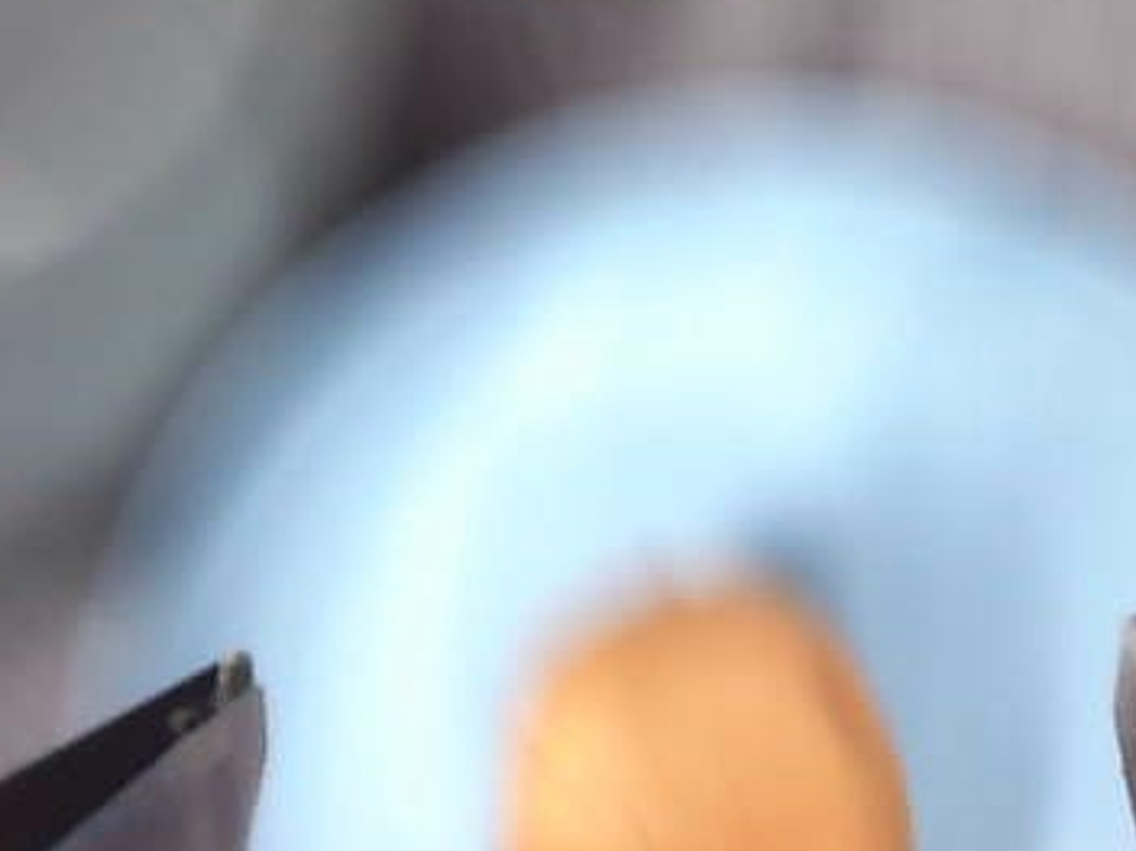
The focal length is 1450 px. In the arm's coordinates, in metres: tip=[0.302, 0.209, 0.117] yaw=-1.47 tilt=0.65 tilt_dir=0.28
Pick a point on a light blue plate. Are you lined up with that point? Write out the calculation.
Light blue plate: pixel (872, 344)
Spot straight below the gripper: (737, 719)
Error right in the image ≈ 0.016 m
Error up in the image ≈ 0.061 m
Image right, in the arm's axes = (cos(yaw), sin(yaw)) = (cos(-1.47), sin(-1.47)) = (0.101, -0.995)
Image up, in the arm's axes = (-sin(yaw), cos(yaw)) = (0.995, 0.101)
Move = error right · image right + error up · image up = 0.016 · (0.101, -0.995) + 0.061 · (0.995, 0.101) = (0.062, -0.010) m
New position = tip + move = (0.302, 0.209) + (0.062, -0.010) = (0.364, 0.199) m
Distance to move = √(0.062² + (-0.010)²) = 0.063 m
Lined up (within 0.02 m)? 0.063 ≥ 0.02, so no
